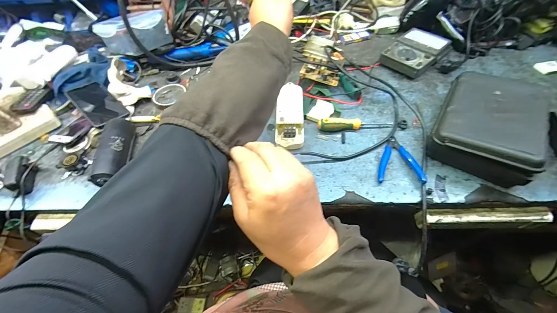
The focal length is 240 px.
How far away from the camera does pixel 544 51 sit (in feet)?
2.248

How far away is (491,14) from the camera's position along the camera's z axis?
0.615 metres

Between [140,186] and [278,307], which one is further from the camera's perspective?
[278,307]

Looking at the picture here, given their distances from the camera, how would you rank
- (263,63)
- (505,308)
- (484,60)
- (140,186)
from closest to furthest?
(140,186)
(263,63)
(484,60)
(505,308)

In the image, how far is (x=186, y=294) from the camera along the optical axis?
3.495 ft

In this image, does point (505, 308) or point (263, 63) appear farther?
point (505, 308)

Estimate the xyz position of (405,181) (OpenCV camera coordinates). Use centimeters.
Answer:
(23.8, 4.8, 45.9)

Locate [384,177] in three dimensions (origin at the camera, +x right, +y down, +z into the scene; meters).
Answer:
(0.202, 0.040, 0.466)

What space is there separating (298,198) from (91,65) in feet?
2.294

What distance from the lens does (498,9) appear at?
60.3cm

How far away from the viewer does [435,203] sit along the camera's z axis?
0.436 metres

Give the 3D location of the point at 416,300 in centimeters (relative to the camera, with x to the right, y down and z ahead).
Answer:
(14.3, 14.9, 25.3)

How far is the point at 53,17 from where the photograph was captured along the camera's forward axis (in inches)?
34.58

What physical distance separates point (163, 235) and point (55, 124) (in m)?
0.617

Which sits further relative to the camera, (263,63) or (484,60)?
(484,60)

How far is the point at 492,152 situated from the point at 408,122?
0.542 ft

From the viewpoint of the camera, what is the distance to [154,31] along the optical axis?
63.4 cm

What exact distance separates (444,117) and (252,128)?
378 millimetres

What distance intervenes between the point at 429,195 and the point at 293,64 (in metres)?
0.466

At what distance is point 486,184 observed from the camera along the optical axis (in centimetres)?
44.8

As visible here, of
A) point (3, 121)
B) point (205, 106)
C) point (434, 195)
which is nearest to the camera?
point (205, 106)

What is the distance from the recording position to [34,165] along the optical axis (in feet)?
1.679

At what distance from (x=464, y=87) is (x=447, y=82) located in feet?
0.444
